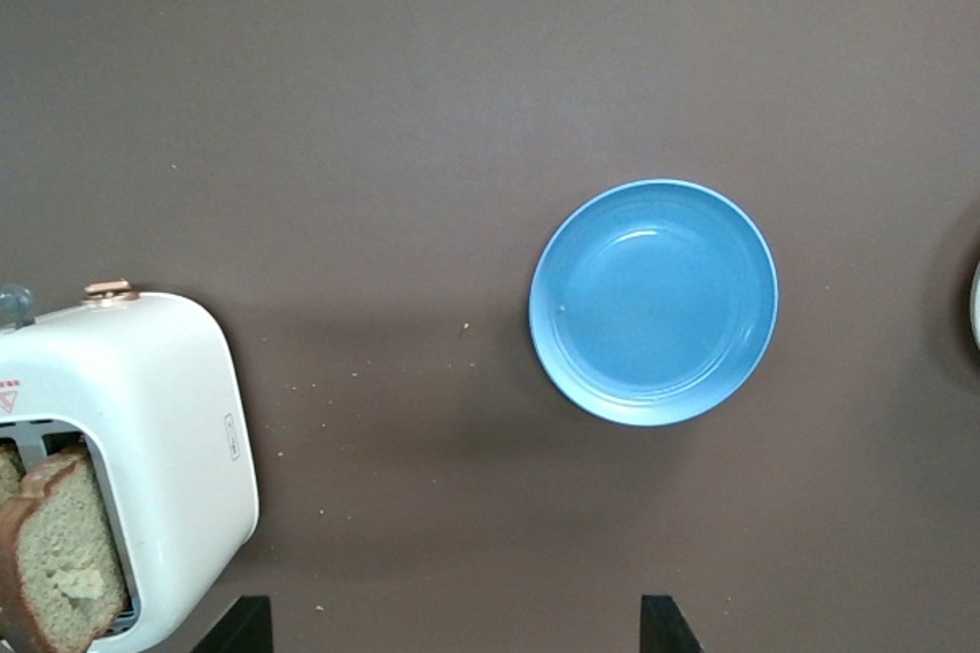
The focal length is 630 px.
Query: How much further along its pointing direction must the tool tip go to reach the level of the blue plate at (655, 299)? Measure in centimetres.
Result: 35.4 centimetres.
Query: Distance and direction, both horizontal and vertical, from the gripper's aim to the toaster at (126, 372)? Measure in centimetres.
Result: Left: 21.4 centimetres, up: 4.3 centimetres.
Query: Give me the depth of the slice at (53, 579). Measure in centimetres.
Result: 33.9 centimetres.
Query: how much to move the arm left or right and up or down so it lines up with the blue plate at (655, 299)
Measure in centimetres.
Result: Right: 13.9 centimetres, up: 8.9 centimetres.
Query: Could you work out how far sideways the hand must move to line up with the slice at (53, 579)? Measure in centimetres.
Result: Left: 23.4 centimetres.
Query: How much farther forward along the tool axis is the toaster at (126, 372) than the fingertips? Measure in centimetres.
Result: 21.4 centimetres.
